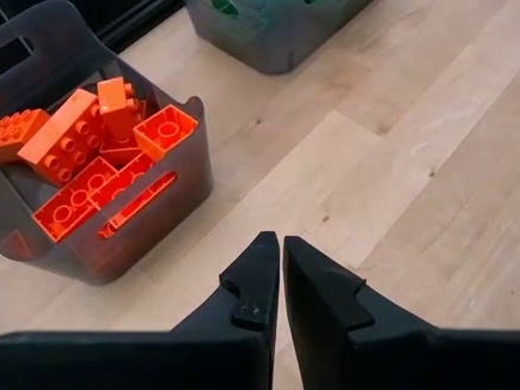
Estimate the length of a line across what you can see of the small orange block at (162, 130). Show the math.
True size ~ 3.6 cm
Edges: (141, 149), (183, 112)
Apparent size = sqrt((183 - 141)**2 + (149 - 112)**2) = 56 px
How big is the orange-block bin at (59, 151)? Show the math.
True size ~ 5.9 cm
Edges: (38, 172), (97, 110)
Apparent size = sqrt((97 - 38)**2 + (172 - 110)**2) = 86 px
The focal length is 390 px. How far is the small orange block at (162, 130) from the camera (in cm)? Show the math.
Distance from the camera = focal length * true size / apparent size = 390 * 3.6 / 56 = 25.1 cm
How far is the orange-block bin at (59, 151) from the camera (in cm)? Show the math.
Distance from the camera = focal length * true size / apparent size = 390 * 5.9 / 86 = 26.8 cm
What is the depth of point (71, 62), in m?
0.344
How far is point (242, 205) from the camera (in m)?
0.287
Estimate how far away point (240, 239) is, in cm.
27.4
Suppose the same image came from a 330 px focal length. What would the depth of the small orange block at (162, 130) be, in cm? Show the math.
Distance from the camera = focal length * true size / apparent size = 330 * 3.6 / 56 = 21.2 cm
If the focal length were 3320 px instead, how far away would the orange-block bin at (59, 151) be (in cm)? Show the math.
Distance from the camera = focal length * true size / apparent size = 3320 * 5.9 / 86 = 227.8 cm
